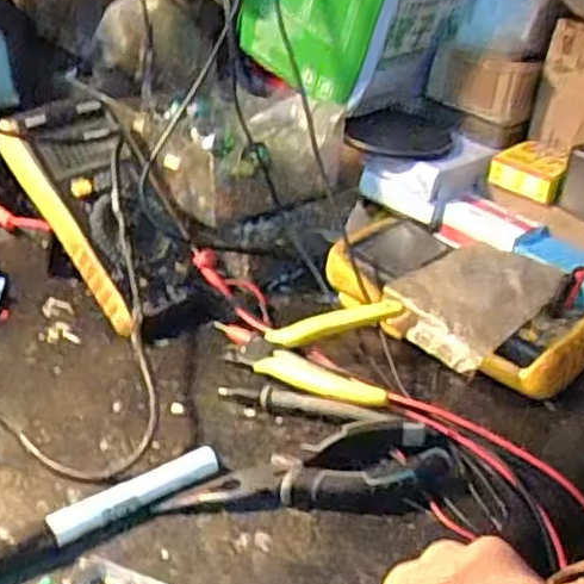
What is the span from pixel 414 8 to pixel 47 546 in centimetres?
45.1

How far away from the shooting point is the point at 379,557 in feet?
1.32

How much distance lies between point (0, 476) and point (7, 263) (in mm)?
249

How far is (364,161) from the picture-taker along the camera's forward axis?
664 mm

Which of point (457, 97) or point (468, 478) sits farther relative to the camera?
point (457, 97)

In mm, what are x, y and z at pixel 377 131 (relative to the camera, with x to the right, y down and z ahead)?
(70, -131, 665)

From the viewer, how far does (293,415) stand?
0.49m

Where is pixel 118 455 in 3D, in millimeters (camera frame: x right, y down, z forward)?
(-99, 93, 453)

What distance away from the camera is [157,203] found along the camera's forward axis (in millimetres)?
592

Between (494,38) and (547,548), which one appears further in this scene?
(494,38)

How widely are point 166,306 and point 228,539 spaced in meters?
0.20

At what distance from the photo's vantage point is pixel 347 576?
0.39m

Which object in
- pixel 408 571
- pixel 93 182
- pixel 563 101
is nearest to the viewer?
pixel 408 571

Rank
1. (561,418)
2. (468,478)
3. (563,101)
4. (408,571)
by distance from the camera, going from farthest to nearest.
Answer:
(563,101) → (561,418) → (468,478) → (408,571)

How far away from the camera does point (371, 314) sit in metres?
0.53

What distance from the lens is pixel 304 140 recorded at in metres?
0.61

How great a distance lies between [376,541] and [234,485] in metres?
0.08

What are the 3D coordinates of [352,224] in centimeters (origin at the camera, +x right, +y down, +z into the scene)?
(4.6, -5.1, 61.8)

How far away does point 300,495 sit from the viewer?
426 mm

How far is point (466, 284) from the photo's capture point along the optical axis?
552mm

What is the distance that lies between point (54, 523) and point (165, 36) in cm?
42.5

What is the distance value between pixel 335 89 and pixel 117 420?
321mm

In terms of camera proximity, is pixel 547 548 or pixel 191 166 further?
pixel 191 166
